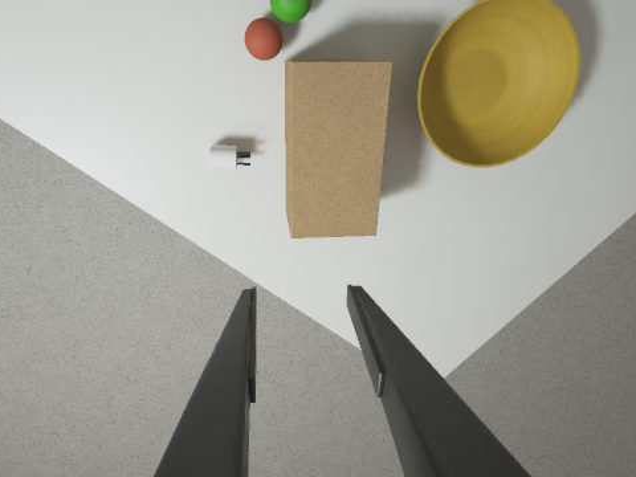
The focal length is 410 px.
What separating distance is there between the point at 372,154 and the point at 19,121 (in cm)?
38.8

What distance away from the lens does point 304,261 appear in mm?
550

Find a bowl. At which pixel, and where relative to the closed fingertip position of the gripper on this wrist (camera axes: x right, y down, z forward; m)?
(498,81), offset (0.211, -0.197, 0.364)

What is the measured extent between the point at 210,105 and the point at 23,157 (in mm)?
1038

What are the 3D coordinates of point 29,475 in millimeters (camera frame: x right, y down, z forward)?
(-1249, 1026, 1679)

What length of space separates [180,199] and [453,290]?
1.313ft

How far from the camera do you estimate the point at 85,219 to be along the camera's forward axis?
1.26 meters

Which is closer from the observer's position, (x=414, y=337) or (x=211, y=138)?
(x=211, y=138)

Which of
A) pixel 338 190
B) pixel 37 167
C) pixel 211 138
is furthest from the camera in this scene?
pixel 37 167

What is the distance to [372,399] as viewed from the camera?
1.75m

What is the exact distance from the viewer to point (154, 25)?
41.1 centimetres

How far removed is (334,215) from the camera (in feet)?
1.41

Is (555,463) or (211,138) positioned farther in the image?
(555,463)

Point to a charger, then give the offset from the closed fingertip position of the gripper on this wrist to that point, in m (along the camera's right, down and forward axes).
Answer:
(227, 157), offset (-0.096, -0.107, 0.325)

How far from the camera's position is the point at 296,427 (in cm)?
176.3

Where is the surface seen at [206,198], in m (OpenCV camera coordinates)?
(-0.138, -0.050, 0.494)

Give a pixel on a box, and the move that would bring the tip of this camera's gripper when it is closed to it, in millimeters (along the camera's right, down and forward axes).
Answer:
(334, 145), offset (21, -108, 279)

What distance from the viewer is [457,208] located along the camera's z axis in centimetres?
54.9

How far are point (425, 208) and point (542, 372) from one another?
163.0 cm

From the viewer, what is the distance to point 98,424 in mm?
1614

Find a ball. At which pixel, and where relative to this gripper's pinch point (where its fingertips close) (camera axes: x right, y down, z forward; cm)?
(264, 39), offset (-4.8, -21.2, 27.6)
